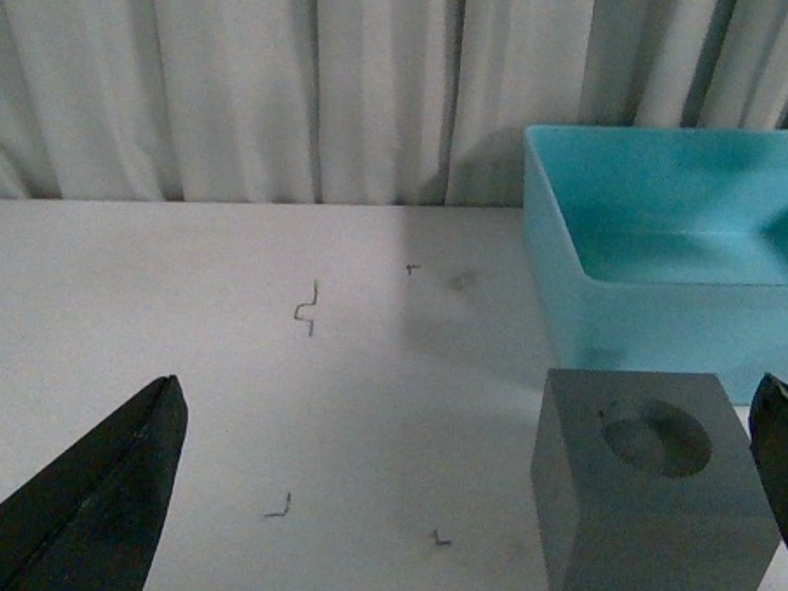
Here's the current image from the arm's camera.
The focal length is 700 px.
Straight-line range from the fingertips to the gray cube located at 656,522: 0.236 metres.
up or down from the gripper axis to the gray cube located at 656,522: Down.
